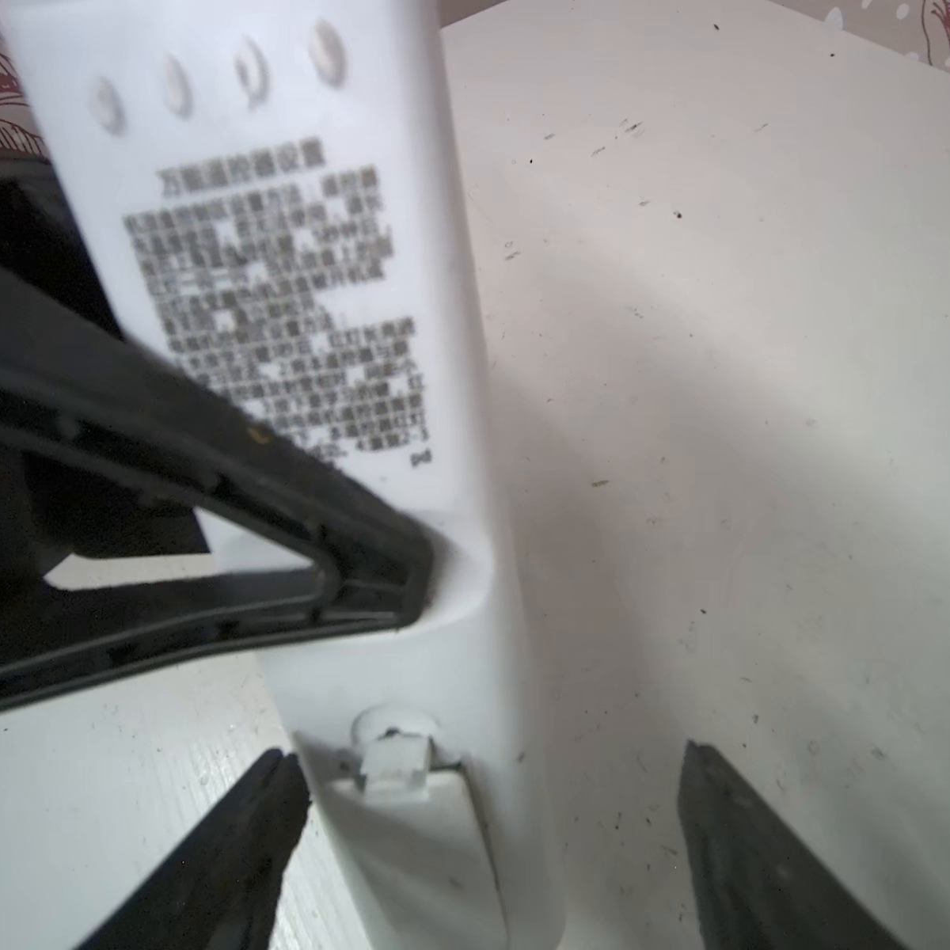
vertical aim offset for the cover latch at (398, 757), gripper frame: 0.003 m up
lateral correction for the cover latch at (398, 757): Left
